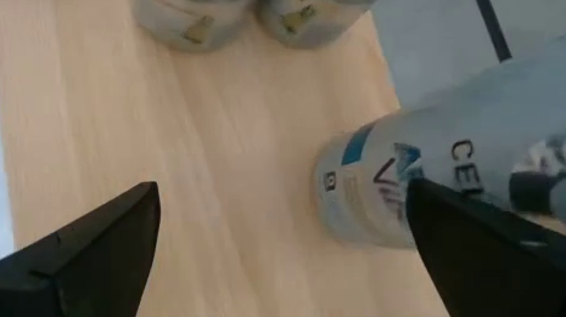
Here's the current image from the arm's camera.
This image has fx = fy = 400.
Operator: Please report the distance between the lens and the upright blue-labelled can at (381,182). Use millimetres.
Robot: 140 mm
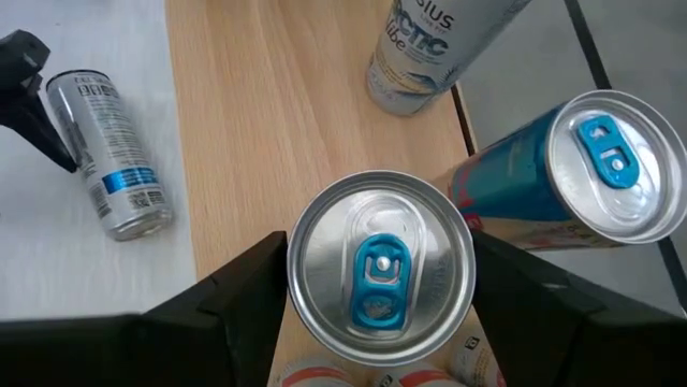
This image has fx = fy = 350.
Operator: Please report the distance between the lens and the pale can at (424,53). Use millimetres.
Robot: 176 mm
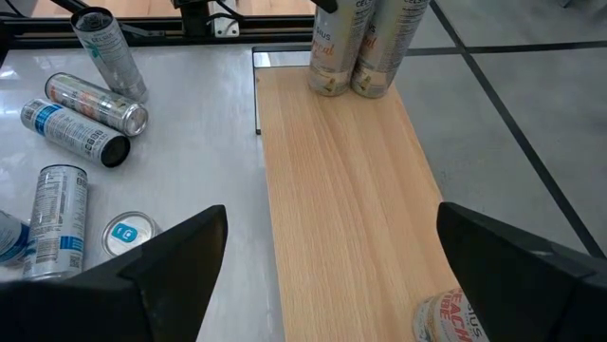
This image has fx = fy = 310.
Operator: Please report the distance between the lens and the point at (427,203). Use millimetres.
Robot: 347 mm
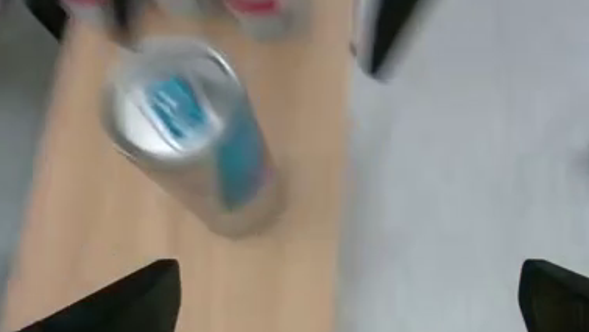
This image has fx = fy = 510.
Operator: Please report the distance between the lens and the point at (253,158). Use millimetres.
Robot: 220 mm
